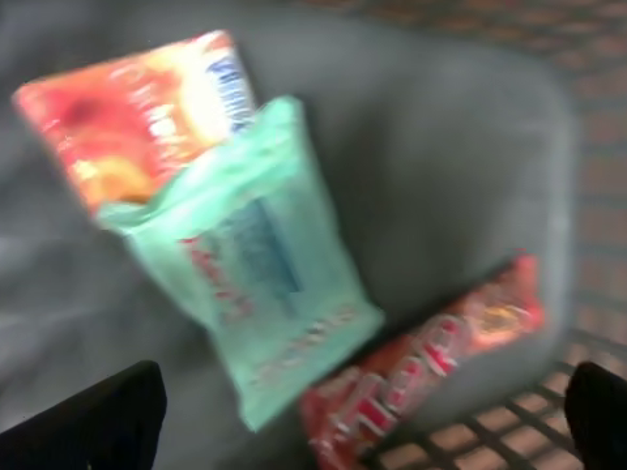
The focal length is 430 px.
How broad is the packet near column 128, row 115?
That'd be about 47 millimetres.
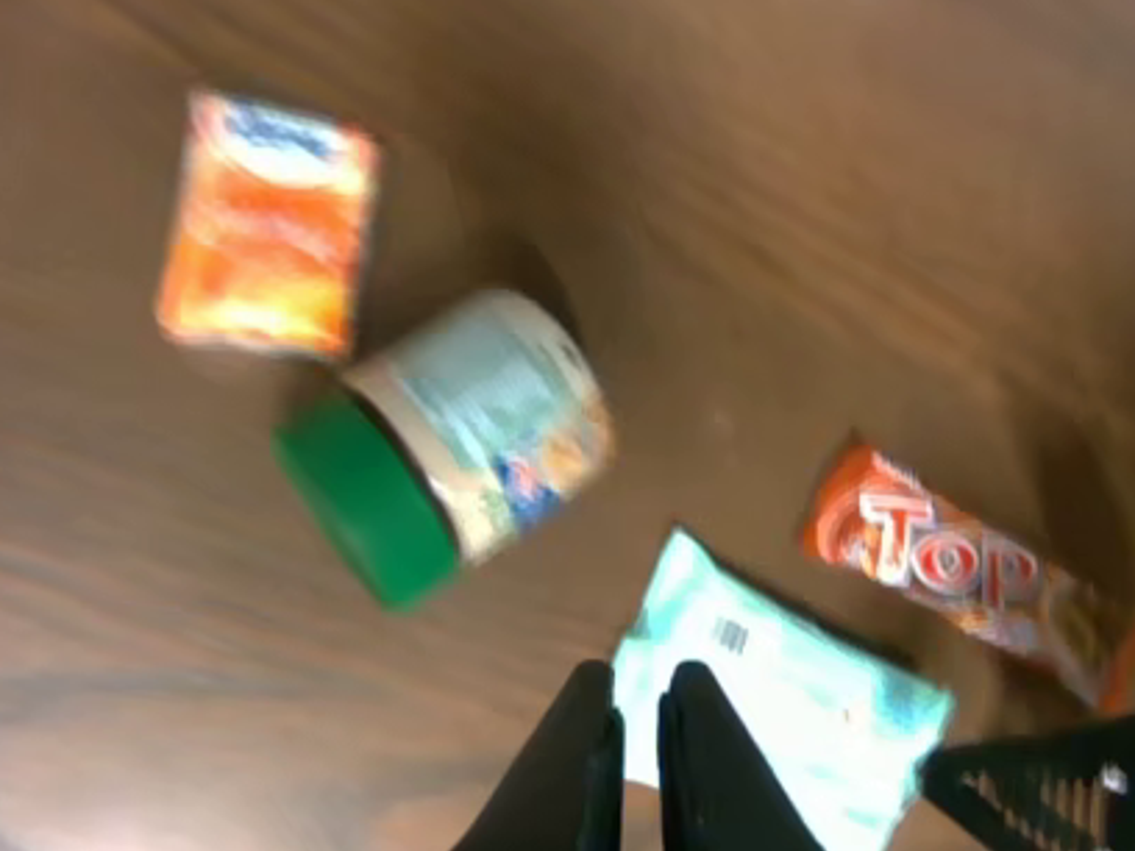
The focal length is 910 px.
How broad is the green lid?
That'd be about 28 millimetres.
